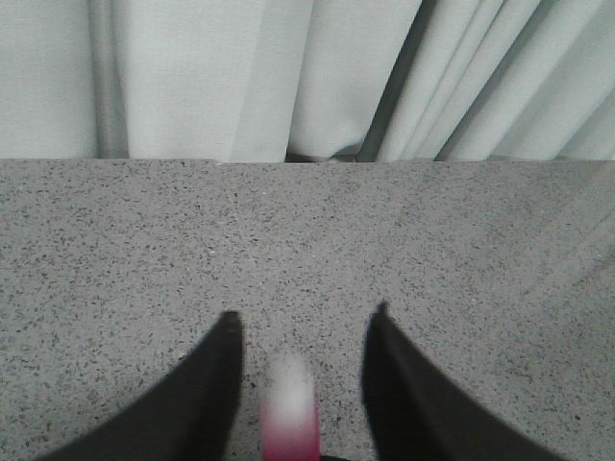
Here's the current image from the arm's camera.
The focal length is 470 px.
How far is the point at x=250, y=45 from where the picture was taken in centimetres? 29
Estimate the camera's range to the point at x=16, y=263. Give it in centimetres. 26
What's the depth to the point at x=430, y=425 in centimetres? 9
I want to know how far the point at x=371, y=444 is from the camera. Give it in centimetres. 26
What is the depth value of the point at x=40, y=337 in centimetres? 24
Tell me if the point at x=178, y=266 is beyond 10 cm from the camera. Yes or no? Yes.
